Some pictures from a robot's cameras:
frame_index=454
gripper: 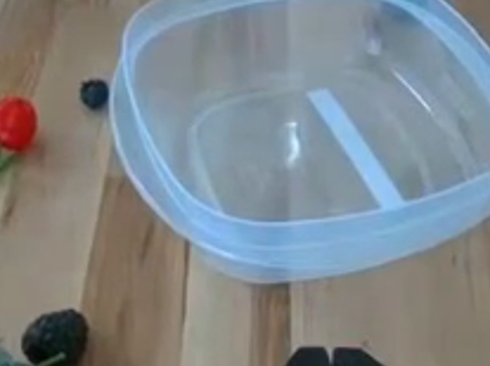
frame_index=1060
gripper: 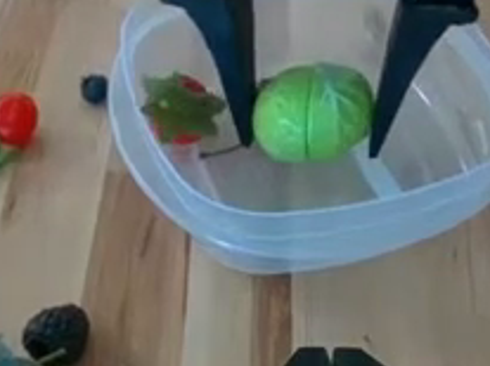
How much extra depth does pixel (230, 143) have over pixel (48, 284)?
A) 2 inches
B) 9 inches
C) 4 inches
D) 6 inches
A)
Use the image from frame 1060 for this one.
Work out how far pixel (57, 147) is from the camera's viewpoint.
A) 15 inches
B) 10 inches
A)
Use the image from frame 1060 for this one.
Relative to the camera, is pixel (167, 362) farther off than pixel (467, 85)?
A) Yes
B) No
B)
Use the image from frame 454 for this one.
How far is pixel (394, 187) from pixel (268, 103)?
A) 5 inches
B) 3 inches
B)
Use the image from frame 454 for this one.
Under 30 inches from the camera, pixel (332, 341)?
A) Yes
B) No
A)
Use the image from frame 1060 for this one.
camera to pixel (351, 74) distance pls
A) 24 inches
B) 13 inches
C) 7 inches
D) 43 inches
B)
